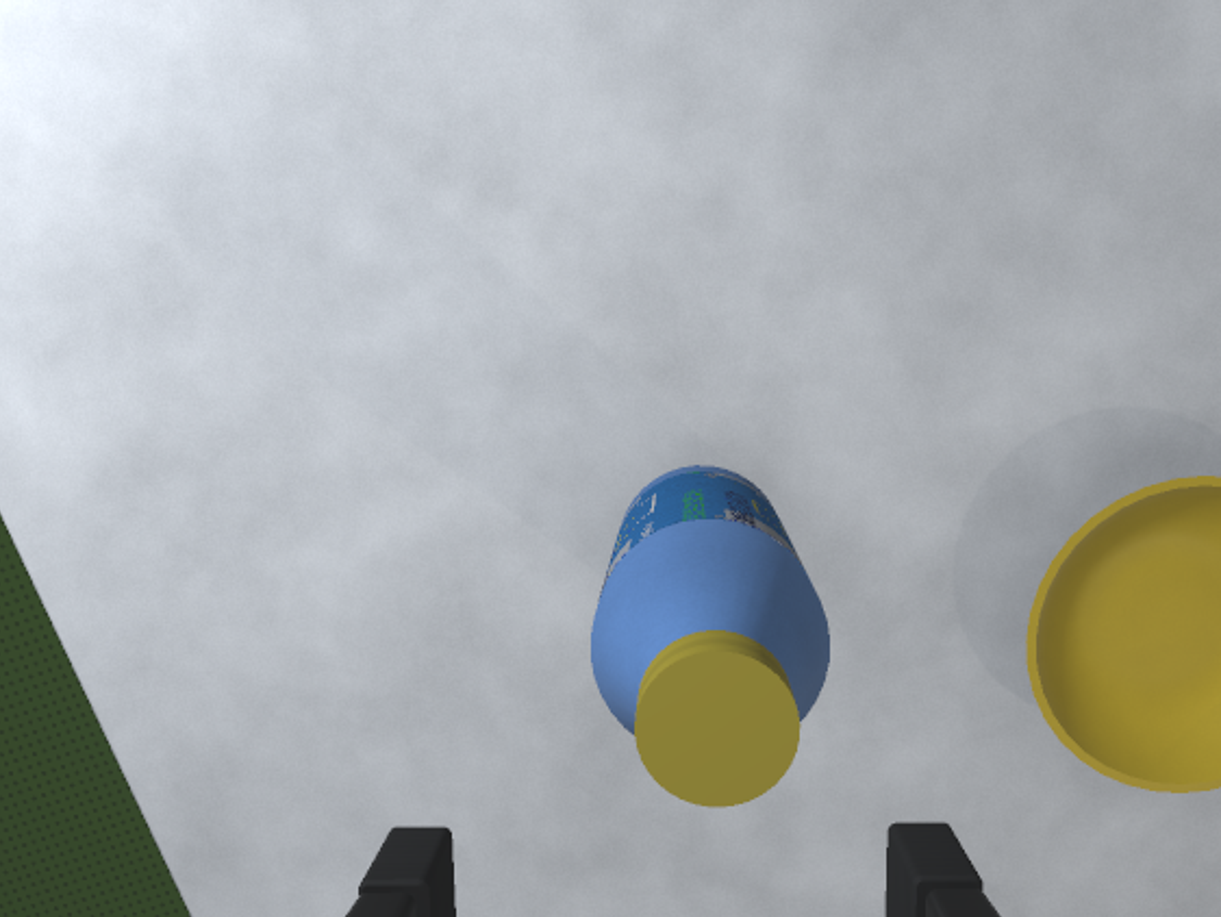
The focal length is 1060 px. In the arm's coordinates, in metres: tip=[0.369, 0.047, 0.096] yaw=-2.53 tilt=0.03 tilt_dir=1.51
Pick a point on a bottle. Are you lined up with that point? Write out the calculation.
Bottle: pixel (709, 622)
Spot straight below the gripper: (672, 780)
Gap right in the picture ~ 0.007 m
Gap up in the picture ~ 0.024 m
Picture right, in the arm's axes = (cos(yaw), sin(yaw)) = (cos(-2.53), sin(-2.53)) = (-0.819, -0.574)
Picture up, in the arm's axes = (-sin(yaw), cos(yaw)) = (0.574, -0.819)
Move = gap right * picture right + gap up * picture up = 0.007 * (-0.819, -0.574) + 0.024 * (0.574, -0.819) = (0.008, -0.024) m
Goal = tip + move = (0.369, 0.047) + (0.008, -0.024) = (0.377, 0.023) m
Length of the move = sqrt(0.008**2 + (-0.024)**2) = 0.025 m
Lined up (within 0.02 m)? 0.025 >= 0.02, so no
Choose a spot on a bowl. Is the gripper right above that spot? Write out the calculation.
Bowl: pixel (1191, 635)
Spot straight below the gripper: (672, 780)
Gap right in the picture ~ 0.168 m
Gap up in the picture ~ -0.020 m (as if seen from straight overhead; perspective puts the point's pixel above the landing spot)
Picture right, in the arm's axes = (cos(yaw), sin(yaw)) = (cos(-2.53), sin(-2.53)) = (-0.819, -0.574)
Picture up, in the arm's axes = (-sin(yaw), cos(yaw)) = (0.574, -0.819)
Move = gap right * picture right + gap up * picture up = 0.168 * (-0.819, -0.574) + (-0.020) * (0.574, -0.819) = (-0.149, -0.080) m
Goal = tip + move = (0.369, 0.047) + (-0.149, -0.080) = (0.220, -0.033) m
Length of the move = sqrt((-0.149)**2 + (-0.080)**2) = 0.169 m
Lined up (within 0.02 m)? 0.169 >= 0.02, so no
